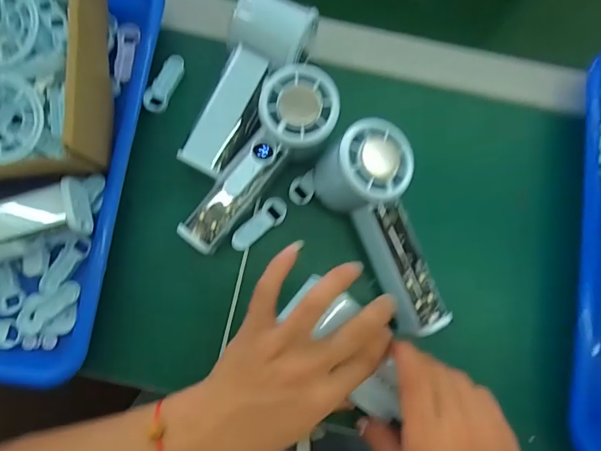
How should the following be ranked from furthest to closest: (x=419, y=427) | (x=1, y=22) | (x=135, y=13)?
(x=135, y=13) → (x=1, y=22) → (x=419, y=427)

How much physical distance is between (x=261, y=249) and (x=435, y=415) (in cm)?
17.2

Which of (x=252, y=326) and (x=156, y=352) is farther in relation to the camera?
(x=156, y=352)

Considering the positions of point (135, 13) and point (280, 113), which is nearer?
point (280, 113)

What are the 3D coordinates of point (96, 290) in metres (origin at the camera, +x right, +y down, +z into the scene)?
(-0.149, 0.047, 0.297)

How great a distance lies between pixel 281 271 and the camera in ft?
0.87

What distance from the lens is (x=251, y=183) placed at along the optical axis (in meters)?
0.30

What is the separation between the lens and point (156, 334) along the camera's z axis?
1.056ft

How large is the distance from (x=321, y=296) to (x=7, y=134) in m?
0.23

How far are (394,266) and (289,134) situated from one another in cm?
12.2

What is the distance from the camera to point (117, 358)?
30.5 cm

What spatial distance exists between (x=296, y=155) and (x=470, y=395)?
215 mm

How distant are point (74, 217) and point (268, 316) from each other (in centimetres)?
15.0

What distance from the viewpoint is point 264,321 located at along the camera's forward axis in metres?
0.25

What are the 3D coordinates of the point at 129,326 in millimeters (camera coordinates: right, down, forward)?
(-130, 77, 311)

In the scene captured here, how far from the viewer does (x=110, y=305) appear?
0.30 m

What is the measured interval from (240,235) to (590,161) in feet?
0.94

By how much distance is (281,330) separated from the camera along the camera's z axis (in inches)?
9.94

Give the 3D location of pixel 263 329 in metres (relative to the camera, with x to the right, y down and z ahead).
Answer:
(-0.023, 0.064, 0.253)

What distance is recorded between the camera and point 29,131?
0.861 ft

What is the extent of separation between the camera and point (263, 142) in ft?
1.00

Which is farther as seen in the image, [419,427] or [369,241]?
[369,241]

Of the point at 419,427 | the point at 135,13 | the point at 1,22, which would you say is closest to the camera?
the point at 419,427
